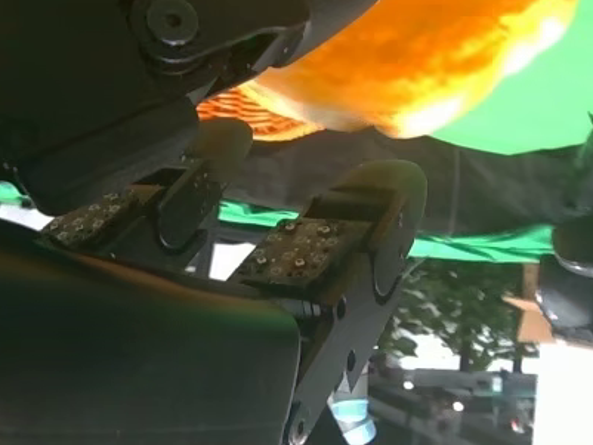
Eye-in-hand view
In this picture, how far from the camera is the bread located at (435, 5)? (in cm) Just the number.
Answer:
13.2
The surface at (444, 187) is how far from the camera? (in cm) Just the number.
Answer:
104.0
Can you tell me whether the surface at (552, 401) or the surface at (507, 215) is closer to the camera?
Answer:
surface at (507, 215)
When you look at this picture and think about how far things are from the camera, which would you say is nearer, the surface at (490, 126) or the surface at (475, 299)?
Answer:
surface at (490, 126)
